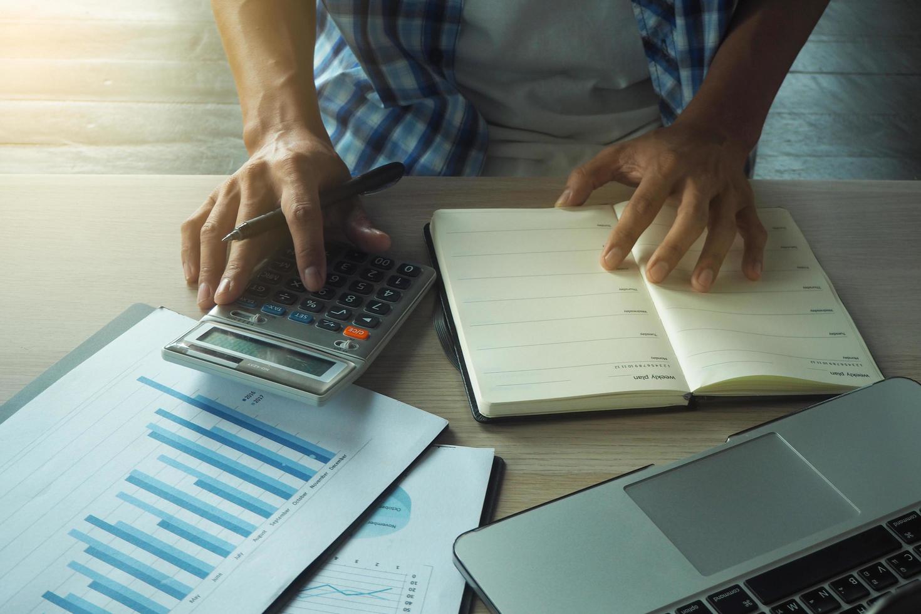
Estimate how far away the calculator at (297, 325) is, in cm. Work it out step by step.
Endpoints: (162, 354), (434, 272)
Physical size ≈ 21.1 cm
Size in the image = sqrt((434 - 162)^2 + (354 - 272)^2) = 284 px
Focal length ≈ 750 px
Distance = focal length * physical size / size in the image = 750 * 21.1 / 284 = 55.7 cm
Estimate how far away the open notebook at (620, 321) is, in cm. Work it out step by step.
Endpoints: (449, 316), (836, 290)
Physical size ≈ 30.2 cm
Size in the image = sqrt((836 - 449)^2 + (316 - 290)^2) = 388 px
Distance = focal length * physical size / size in the image = 750 * 30.2 / 388 = 58.4 cm
